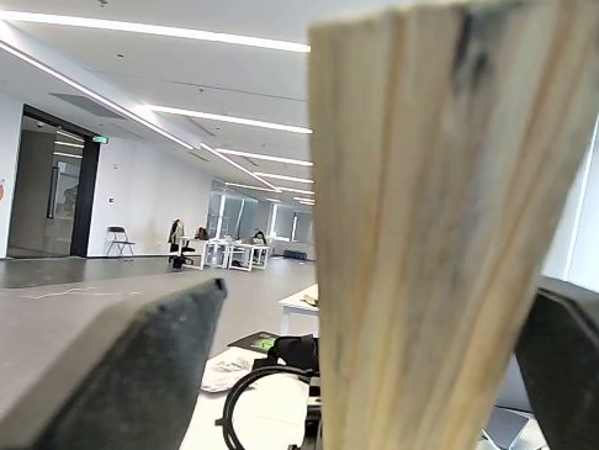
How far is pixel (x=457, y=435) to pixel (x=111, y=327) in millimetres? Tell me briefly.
About 70mm, straight-line.
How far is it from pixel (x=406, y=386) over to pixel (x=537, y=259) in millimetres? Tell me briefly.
approx 33mm
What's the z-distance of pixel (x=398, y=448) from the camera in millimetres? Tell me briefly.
73mm, roughly.
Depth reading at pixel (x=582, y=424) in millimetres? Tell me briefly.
Close to 55mm.
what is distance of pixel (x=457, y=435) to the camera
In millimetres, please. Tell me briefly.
Its depth is about 71mm.
